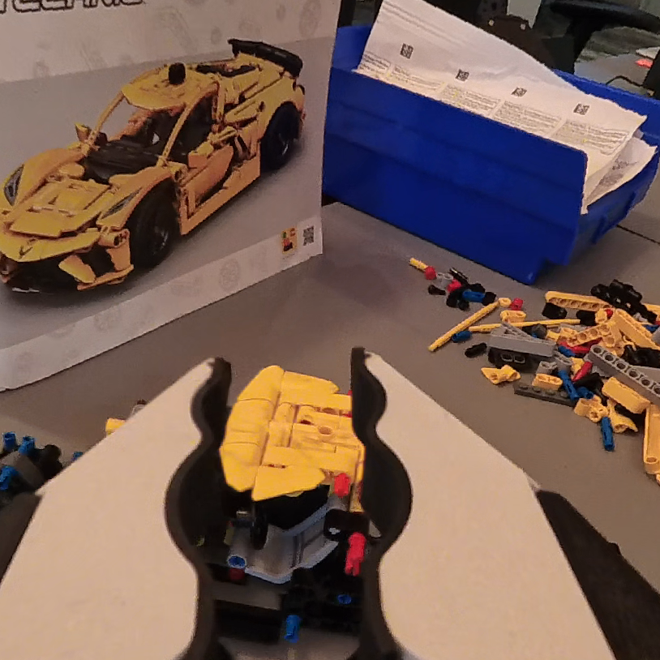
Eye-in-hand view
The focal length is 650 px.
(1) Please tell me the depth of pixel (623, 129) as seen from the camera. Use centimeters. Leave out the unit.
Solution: 57.7
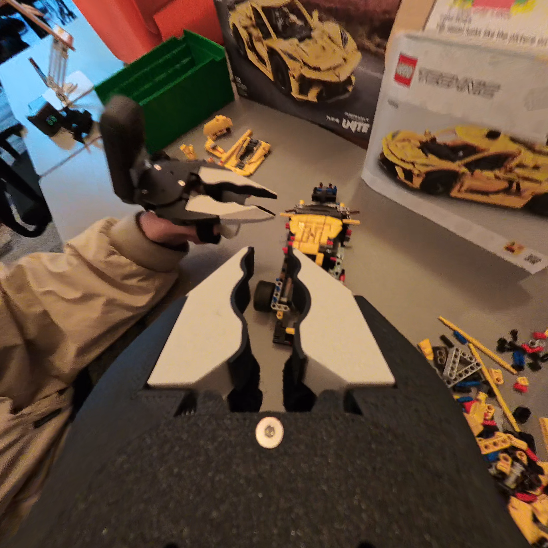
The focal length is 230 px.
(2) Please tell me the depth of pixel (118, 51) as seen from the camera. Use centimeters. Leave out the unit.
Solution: 74.8
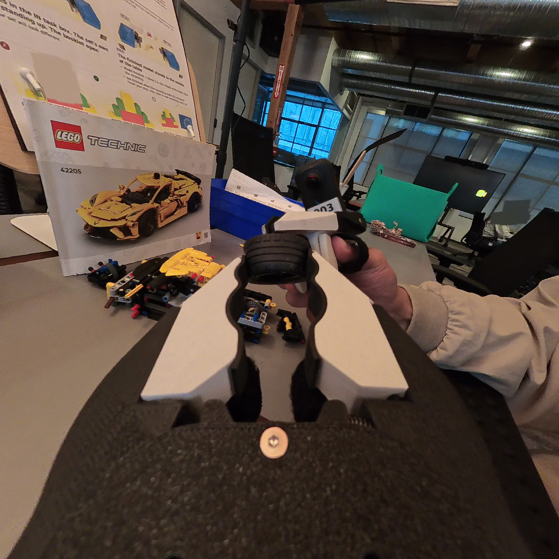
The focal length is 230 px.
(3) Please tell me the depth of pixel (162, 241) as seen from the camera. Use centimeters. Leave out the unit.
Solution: 41.2
